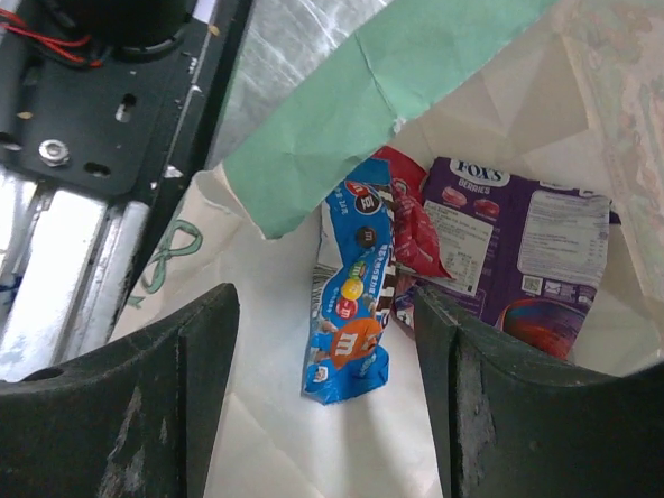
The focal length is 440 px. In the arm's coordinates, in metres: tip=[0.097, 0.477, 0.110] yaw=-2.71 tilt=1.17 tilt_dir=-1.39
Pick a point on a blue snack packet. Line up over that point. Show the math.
Blue snack packet: at (351, 344)
Where the gripper would land: (240, 307)
Gap right in the image ~ 0.043 m
Gap up in the image ~ -0.019 m
Image right, in the arm's axes = (cos(yaw), sin(yaw)) = (cos(-2.71), sin(-2.71)) = (-0.908, -0.418)
Image up, in the arm's axes = (-sin(yaw), cos(yaw)) = (0.418, -0.908)
Move = gap right * image right + gap up * image up = 0.043 * (-0.908, -0.418) + (-0.019) * (0.418, -0.908) = (-0.047, -0.001) m
Target = tip + move = (0.097, 0.477) + (-0.047, -0.001) = (0.050, 0.476) m
Distance to move = sqrt((-0.047)**2 + (-0.001)**2) = 0.047 m
Already lined up (within 0.02 m)? 0.047 >= 0.02, so no
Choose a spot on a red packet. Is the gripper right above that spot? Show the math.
Red packet: at (407, 221)
Where the gripper would land: (240, 307)
Gap right in the image ~ 0.084 m
Gap up in the image ~ 0.051 m
Image right, in the arm's axes = (cos(yaw), sin(yaw)) = (cos(-2.71), sin(-2.71)) = (-0.908, -0.418)
Image up, in the arm's axes = (-sin(yaw), cos(yaw)) = (0.418, -0.908)
Move = gap right * image right + gap up * image up = 0.084 * (-0.908, -0.418) + 0.051 * (0.418, -0.908) = (-0.055, -0.081) m
Target = tip + move = (0.097, 0.477) + (-0.055, -0.081) = (0.042, 0.396) m
Distance to move = sqrt((-0.055)**2 + (-0.081)**2) = 0.098 m
Lined up (within 0.02 m)? 0.098 >= 0.02, so no
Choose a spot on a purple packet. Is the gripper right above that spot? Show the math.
Purple packet: at (518, 243)
Where the gripper would land: (240, 307)
Gap right in the image ~ 0.176 m
Gap up in the image ~ 0.047 m
Image right, in the arm's axes = (cos(yaw), sin(yaw)) = (cos(-2.71), sin(-2.71)) = (-0.908, -0.418)
Image up, in the arm's axes = (-sin(yaw), cos(yaw)) = (0.418, -0.908)
Move = gap right * image right + gap up * image up = 0.176 * (-0.908, -0.418) + 0.047 * (0.418, -0.908) = (-0.140, -0.116) m
Target = tip + move = (0.097, 0.477) + (-0.140, -0.116) = (-0.043, 0.361) m
Distance to move = sqrt((-0.140)**2 + (-0.116)**2) = 0.182 m
Lined up (within 0.02 m)? 0.182 >= 0.02, so no
